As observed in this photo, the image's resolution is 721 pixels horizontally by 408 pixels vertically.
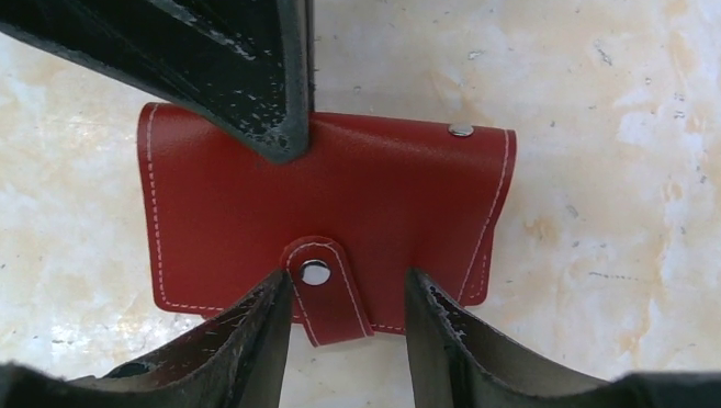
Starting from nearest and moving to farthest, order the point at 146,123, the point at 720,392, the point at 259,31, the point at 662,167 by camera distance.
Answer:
the point at 720,392 → the point at 259,31 → the point at 146,123 → the point at 662,167

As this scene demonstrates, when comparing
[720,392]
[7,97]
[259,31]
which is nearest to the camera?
[720,392]

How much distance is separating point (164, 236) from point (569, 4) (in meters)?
0.168

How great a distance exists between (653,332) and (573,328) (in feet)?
0.117

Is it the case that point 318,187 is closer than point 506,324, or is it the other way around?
point 318,187

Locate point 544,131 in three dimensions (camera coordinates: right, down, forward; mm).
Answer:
(71, -28, 182)

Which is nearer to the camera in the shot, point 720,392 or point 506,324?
point 720,392

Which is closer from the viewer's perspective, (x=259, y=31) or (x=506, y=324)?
(x=259, y=31)

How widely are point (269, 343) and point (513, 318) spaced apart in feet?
0.375

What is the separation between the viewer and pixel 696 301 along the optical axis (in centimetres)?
19.3

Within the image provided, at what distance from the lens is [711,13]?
189 mm

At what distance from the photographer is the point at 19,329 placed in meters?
0.162

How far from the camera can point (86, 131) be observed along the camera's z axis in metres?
0.162

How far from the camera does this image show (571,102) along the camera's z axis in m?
0.183

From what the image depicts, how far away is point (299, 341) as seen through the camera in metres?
0.174

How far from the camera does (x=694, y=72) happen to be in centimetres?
18.9

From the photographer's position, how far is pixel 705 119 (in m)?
0.190

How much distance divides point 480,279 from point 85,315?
137mm

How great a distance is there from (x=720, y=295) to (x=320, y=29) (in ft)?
0.636

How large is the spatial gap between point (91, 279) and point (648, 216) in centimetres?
21.2

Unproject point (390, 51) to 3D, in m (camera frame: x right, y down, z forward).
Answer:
(0.011, -0.056, 0.174)

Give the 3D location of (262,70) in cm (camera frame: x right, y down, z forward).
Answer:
(-2.2, -3.0, 10.7)

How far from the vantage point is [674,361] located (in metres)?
0.193
